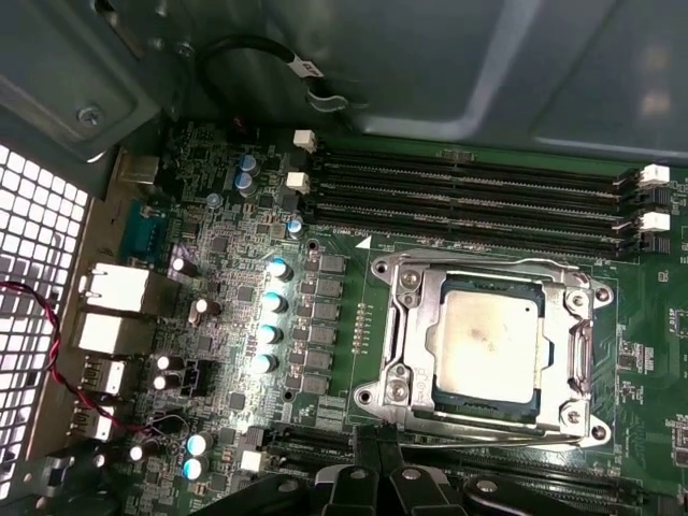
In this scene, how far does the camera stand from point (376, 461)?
116 millimetres

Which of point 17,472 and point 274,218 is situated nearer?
point 17,472

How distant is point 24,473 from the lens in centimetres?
15.0

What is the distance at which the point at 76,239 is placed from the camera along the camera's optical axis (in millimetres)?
162

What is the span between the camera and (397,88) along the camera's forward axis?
0.568 feet

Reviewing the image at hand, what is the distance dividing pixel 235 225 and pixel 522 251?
0.425 feet

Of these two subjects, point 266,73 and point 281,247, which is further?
point 281,247

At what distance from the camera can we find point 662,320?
0.18m

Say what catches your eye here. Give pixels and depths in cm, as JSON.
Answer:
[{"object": "thin metal lever", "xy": [505, 442], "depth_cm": 16.9}, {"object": "green board", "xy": [321, 321], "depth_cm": 18.4}]

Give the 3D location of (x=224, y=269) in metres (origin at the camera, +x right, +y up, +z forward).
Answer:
(-0.054, -0.002, 0.194)

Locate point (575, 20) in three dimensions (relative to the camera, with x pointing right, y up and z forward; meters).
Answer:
(0.069, 0.072, 0.124)

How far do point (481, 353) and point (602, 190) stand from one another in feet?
0.30

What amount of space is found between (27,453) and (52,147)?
0.11 meters

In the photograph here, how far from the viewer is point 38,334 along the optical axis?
14.9 cm

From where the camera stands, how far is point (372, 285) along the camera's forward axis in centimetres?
18.8

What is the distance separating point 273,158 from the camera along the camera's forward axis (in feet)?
0.67

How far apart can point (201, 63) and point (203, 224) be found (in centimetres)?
7.1
